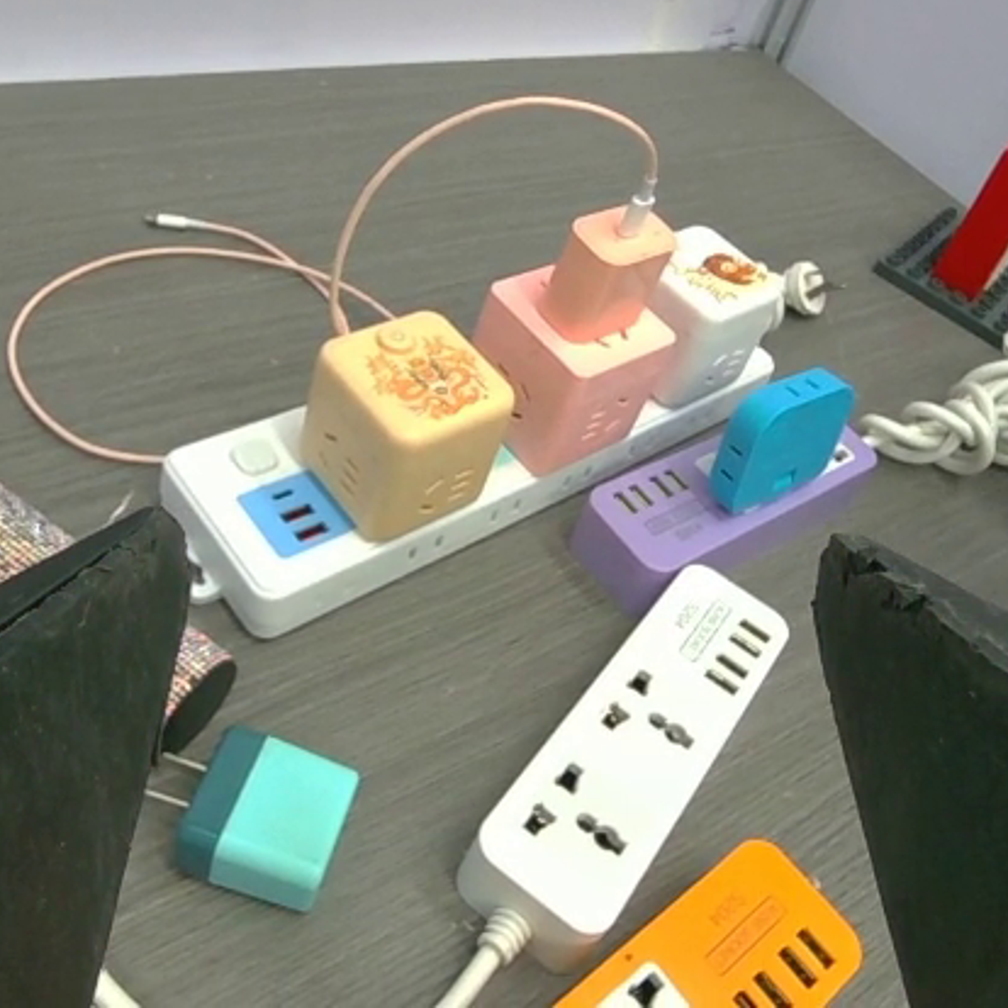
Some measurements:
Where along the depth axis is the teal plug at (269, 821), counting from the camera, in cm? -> around 30.8 centimeters
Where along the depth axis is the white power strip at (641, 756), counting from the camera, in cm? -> around 35.3 centimeters
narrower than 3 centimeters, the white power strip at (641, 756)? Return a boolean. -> false
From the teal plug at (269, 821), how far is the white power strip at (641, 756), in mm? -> around 123 millimeters
